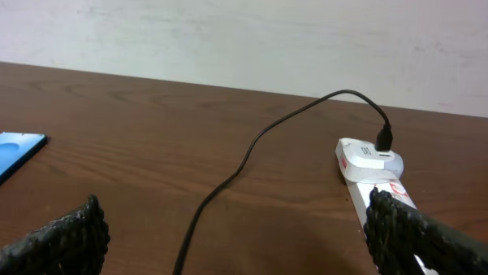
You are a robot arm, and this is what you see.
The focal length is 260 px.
To line the gripper up with the phone, it needs to move 31.3 centimeters to the left.
Looking down the gripper's axis, the fingertips are behind the phone by 23.8 centimeters.
The z-distance from the camera to the white plug is 31.1 centimeters.
